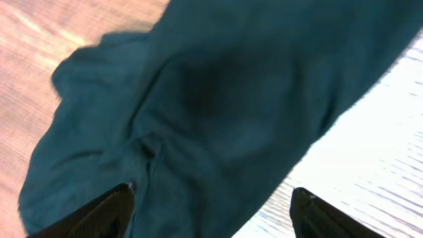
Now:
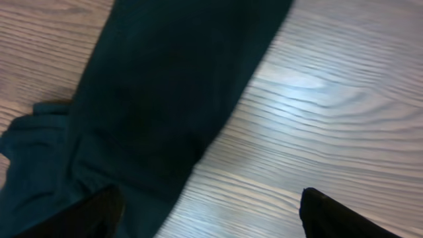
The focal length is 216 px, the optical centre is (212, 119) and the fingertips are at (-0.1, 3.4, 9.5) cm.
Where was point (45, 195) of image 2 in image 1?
[92, 154]
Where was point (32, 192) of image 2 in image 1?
[78, 147]
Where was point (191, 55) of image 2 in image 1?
out of view
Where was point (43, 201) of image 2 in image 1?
[89, 162]
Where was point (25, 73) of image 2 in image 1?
[101, 0]
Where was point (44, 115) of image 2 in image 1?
[114, 46]
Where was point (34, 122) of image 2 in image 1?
[98, 54]
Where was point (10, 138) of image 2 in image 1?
[69, 70]
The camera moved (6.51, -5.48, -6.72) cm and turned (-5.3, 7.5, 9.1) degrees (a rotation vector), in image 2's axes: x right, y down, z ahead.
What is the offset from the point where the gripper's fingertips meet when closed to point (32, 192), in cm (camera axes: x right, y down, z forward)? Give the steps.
Same point in image 1: (78, 147)
Lens distortion: small
Without the rotation = (78, 147) rotated by (5.3, -7.5, -9.1) degrees = (43, 153)
Parallax in y = 153 - 192 = -39 px
Pixels from centre = 153 - 119 = 34 px
Depth = (focal length * move down - pixels from centre * move ahead) / parallax = (216 * (-5.48) - 34 * (-6.72)) / (-39) = (-1183.68 - (-228.48)) / (-39) = -955.2 / (-39) = 24.5 cm
Right of the camera: about -20.8 cm
Down from the camera: about 8.3 cm
Offset = (right, down, depth) - fingertips = (-20.8, 8.3, 24.5) - (-0.1, 3.4, 9.5) = (-20.7, 4.9, 15.0) cm
Between the fingers? no
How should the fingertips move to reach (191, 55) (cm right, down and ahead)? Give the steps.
Same point in image 1: out of view, so can't triangulate
Depth: about 21.3 cm
Right of the camera = (x - centre x) * depth / focal length = (191 - 212) * 21.3 / 216 = -2.1 cm
Down from the camera = (y - centre y) * depth / focal length = (55 - 119) * 21.3 / 216 = -6.3 cm
Offset = (right, down, depth) - fingertips = (-2.1, -6.3, 21.3) - (-0.1, 3.4, 9.5) = (-2.0, -9.7, 11.8) cm
Between the fingers? no
